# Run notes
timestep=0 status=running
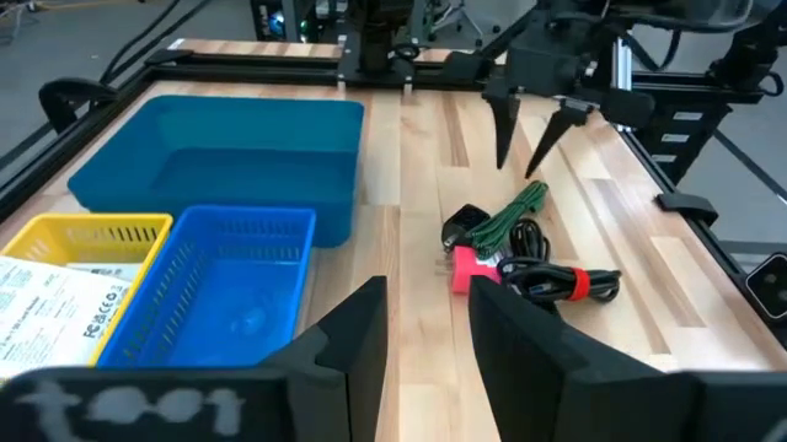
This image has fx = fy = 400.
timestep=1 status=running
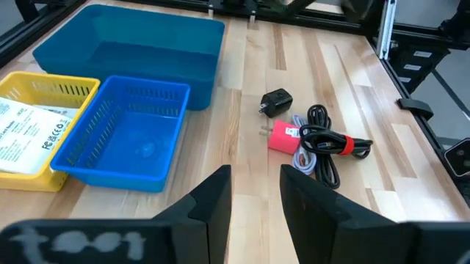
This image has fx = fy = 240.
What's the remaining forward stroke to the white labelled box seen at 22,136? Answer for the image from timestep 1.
I'd say 0.139 metres.
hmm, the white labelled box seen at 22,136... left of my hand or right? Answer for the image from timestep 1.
Left.
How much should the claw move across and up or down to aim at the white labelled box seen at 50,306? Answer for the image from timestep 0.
You'd go 0.246 metres left and 0.088 metres down.
